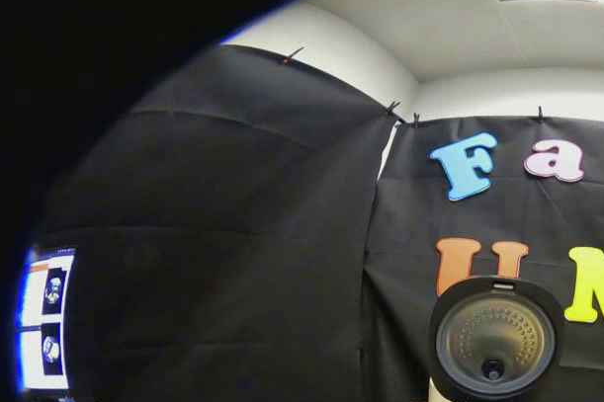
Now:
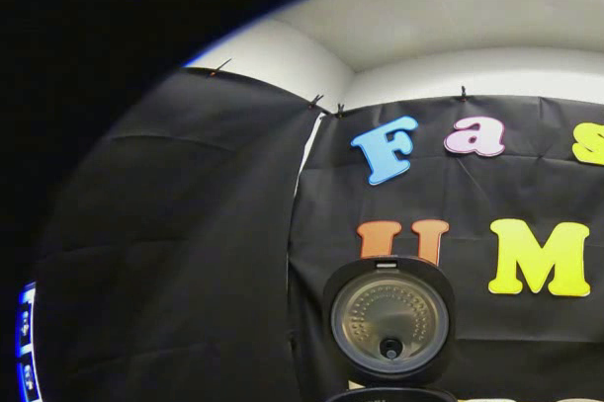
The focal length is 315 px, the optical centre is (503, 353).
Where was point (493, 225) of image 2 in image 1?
[572, 252]
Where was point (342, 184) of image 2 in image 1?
[420, 196]
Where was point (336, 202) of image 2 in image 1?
[414, 215]
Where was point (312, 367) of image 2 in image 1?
[379, 378]
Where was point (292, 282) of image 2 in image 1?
[365, 291]
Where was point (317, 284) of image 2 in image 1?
[393, 296]
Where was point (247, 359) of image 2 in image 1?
[312, 363]
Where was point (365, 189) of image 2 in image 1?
[444, 204]
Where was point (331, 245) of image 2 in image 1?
[408, 258]
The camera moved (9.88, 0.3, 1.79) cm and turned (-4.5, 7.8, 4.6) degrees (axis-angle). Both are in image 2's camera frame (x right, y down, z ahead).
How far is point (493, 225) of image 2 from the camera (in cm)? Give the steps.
Same point in image 1: (572, 252)
Lens distortion: too large to triangulate
Estimated depth ~ 96.6 cm
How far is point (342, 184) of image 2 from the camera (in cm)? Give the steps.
Same point in image 1: (420, 196)
Lens distortion: too large to triangulate
Estimated depth ~ 86.6 cm
